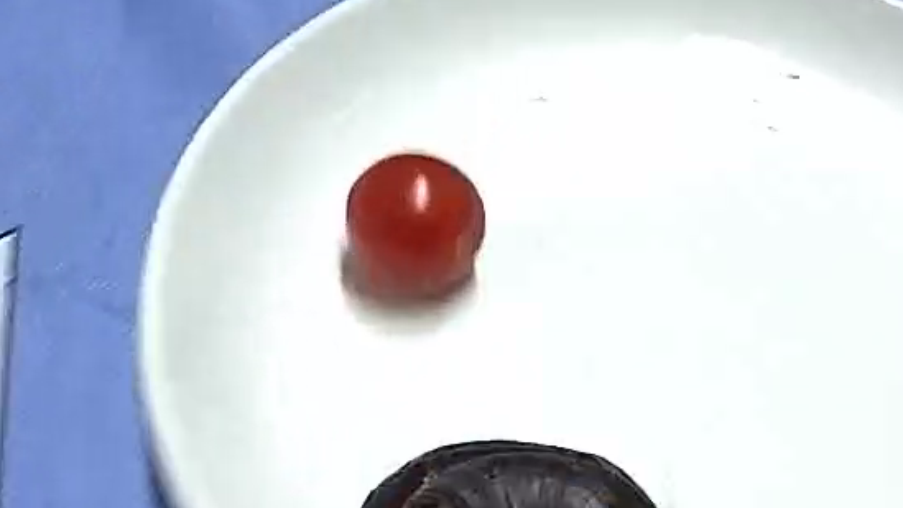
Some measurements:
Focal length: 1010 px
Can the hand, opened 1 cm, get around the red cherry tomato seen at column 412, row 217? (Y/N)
N
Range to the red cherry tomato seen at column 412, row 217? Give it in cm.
21.3 cm
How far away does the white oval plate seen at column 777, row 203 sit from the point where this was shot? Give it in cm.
26.6 cm
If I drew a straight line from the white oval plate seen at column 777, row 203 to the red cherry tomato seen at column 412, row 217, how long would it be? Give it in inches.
4.2 in
